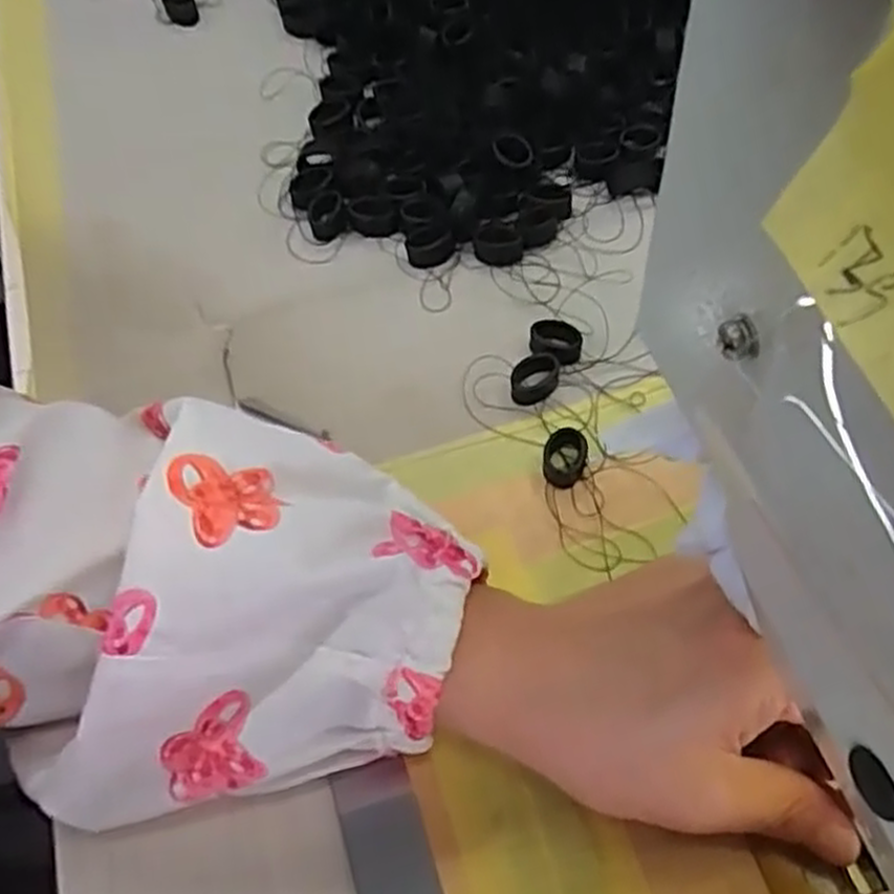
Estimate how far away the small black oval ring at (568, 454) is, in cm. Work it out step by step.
Endpoints: (565, 427), (565, 489)
Physical span ≈ 2.3 cm
Span in the image = 489 - 427 = 62 px
Focal length ≈ 830 px
Distance = focal length * physical span / span in the image = 830 * 2.3 / 62 = 30.8 cm
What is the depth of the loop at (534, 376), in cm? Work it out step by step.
Endpoints: (534, 353), (534, 405)
Physical span ≈ 2.0 cm
Span in the image = 405 - 353 = 52 px
Distance = focal length * physical span / span in the image = 830 * 2.0 / 52 = 31.9 cm
